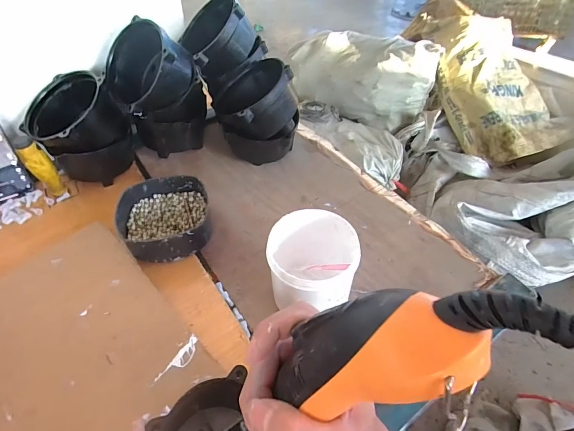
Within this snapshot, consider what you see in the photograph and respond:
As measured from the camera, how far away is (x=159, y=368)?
0.356 meters

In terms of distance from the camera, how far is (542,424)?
0.840m

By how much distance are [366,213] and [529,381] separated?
3.613 feet

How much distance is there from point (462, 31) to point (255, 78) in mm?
1314

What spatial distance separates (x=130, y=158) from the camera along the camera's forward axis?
58.3 centimetres

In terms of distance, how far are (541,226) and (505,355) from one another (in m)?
0.468

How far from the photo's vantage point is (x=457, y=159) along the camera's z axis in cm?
130.5

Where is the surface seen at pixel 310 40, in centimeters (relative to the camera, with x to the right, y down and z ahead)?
(11.9, -87.9, 172.1)

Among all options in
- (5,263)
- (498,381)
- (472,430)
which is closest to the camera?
(5,263)

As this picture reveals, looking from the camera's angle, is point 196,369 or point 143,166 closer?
point 196,369

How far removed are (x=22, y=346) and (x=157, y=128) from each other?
1.139ft

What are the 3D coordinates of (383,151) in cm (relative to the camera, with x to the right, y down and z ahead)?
(37.6, -25.0, 133.7)

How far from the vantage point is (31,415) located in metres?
0.336

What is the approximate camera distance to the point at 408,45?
1445 mm

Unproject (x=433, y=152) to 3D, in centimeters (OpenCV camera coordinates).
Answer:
(63.6, -27.6, 148.7)

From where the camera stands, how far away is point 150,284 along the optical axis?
0.427 m

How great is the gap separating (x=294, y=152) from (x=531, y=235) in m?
0.957

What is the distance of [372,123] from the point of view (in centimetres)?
150.5

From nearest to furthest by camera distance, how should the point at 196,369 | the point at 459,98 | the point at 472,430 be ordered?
the point at 196,369 → the point at 472,430 → the point at 459,98

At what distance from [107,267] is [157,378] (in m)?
0.167

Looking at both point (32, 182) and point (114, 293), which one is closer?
point (114, 293)

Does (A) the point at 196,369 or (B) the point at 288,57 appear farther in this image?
(B) the point at 288,57

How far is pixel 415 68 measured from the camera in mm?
1414
